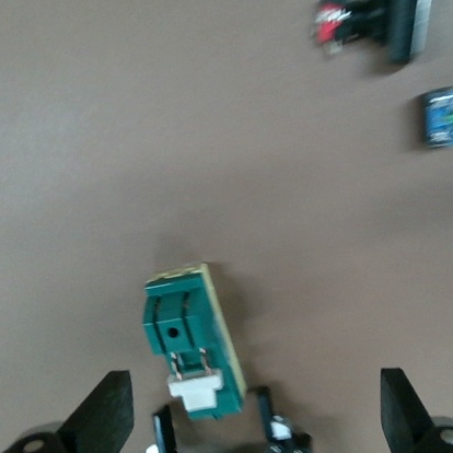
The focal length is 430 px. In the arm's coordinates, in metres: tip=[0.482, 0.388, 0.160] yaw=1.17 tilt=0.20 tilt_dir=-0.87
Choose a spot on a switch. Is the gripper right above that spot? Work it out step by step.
Switch: at (189, 336)
Spot straight below the gripper: (287, 241)
Error right in the image ≈ -0.066 m
Error up in the image ≈ -0.057 m
Image right, in the arm's axes = (cos(yaw), sin(yaw)) = (cos(1.17), sin(1.17)) = (0.390, 0.921)
Image up, in the arm's axes = (-sin(yaw), cos(yaw)) = (-0.921, 0.390)
Move = error right · image right + error up · image up = -0.066 · (0.390, 0.921) + (-0.057) · (-0.921, 0.390) = (0.027, -0.083) m
New position = tip + move = (0.482, 0.388) + (0.027, -0.083) = (0.509, 0.305) m
Distance to move = √(0.027² + (-0.083)²) = 0.087 m
Lined up (within 0.02 m)? 0.087 ≥ 0.02, so no
